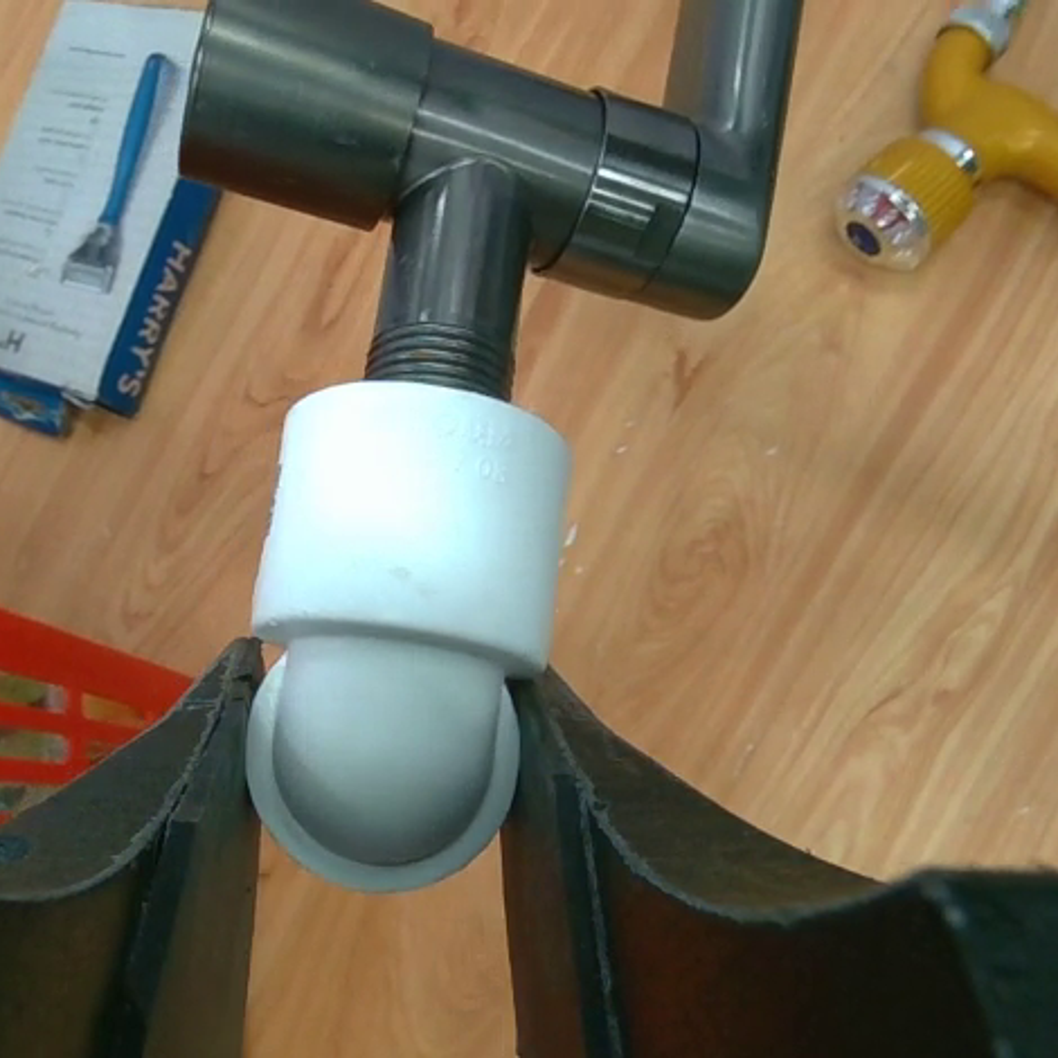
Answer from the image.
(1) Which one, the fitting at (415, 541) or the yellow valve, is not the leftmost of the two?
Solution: the yellow valve
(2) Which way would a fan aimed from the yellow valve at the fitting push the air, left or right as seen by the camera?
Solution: left
